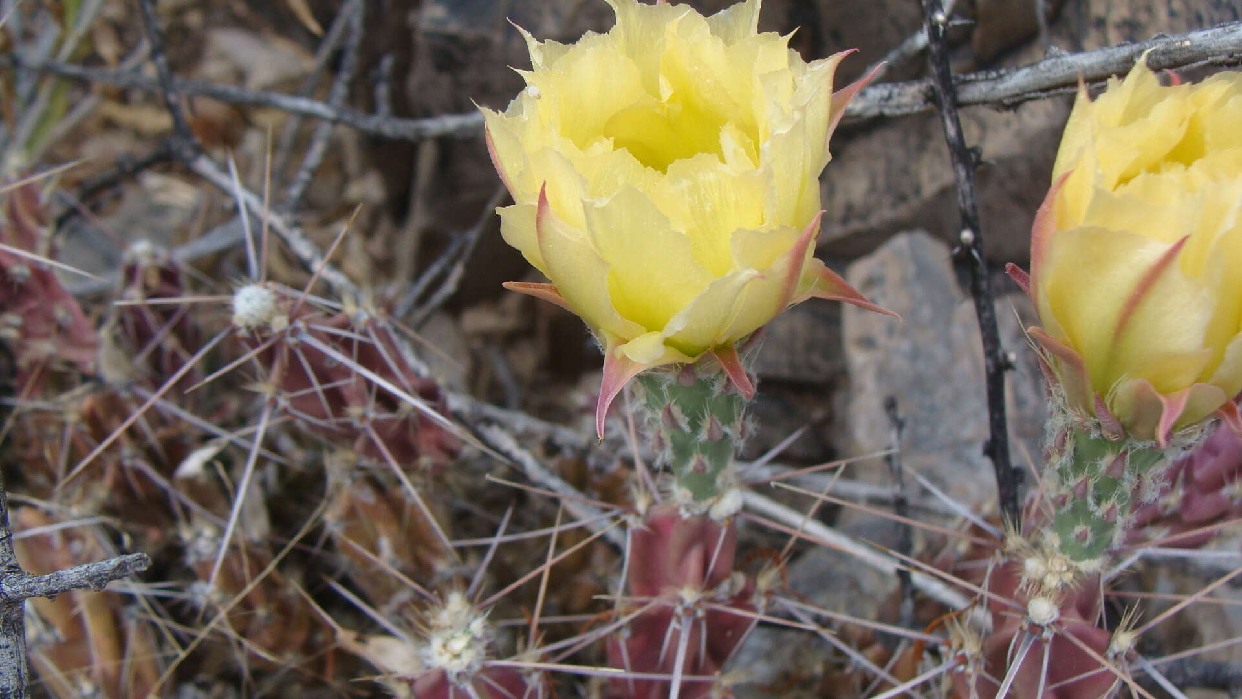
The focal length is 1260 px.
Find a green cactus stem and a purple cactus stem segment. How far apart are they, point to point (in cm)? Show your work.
Green cactus stem: at (696, 432), depth ≈ 16.4 cm
Purple cactus stem segment: at (681, 606), depth ≈ 16.9 cm
Offset in the image plane ≈ 2.4 cm
Depth offset = 16.9 − 16.4 = 0.5 cm
Straight-line distance = √(offset in the image plane² + depth offset²) = √(2.4² + 0.5²) = 2.5 cm
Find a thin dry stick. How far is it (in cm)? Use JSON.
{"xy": [861, 109], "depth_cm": 19.4}
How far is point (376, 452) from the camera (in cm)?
20.5
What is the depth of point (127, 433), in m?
0.219
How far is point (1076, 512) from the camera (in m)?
0.157
